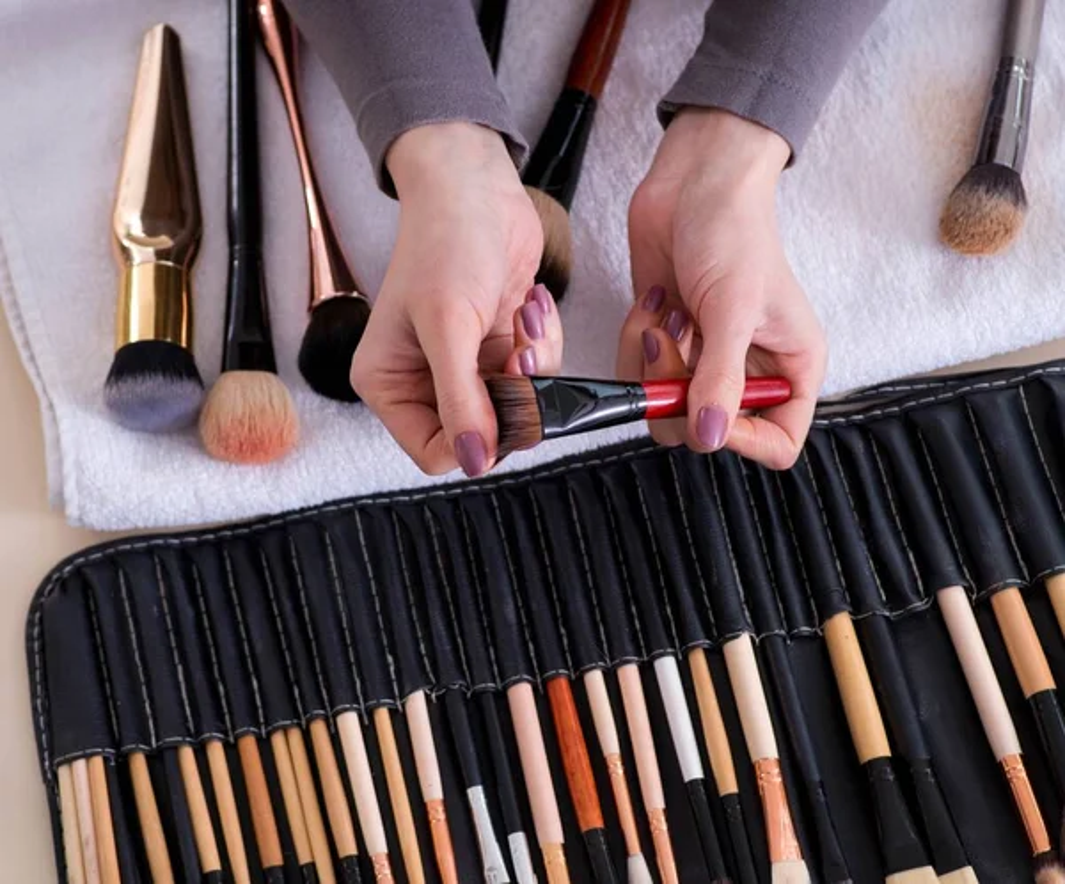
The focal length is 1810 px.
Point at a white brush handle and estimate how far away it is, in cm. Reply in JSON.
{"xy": [978, 671], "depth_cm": 79.2}
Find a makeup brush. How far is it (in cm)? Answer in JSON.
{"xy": [157, 249], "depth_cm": 85.9}
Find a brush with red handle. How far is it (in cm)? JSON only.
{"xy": [599, 403], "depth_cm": 70.8}
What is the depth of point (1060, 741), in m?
0.777
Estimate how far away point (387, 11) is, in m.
0.771
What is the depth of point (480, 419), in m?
0.710
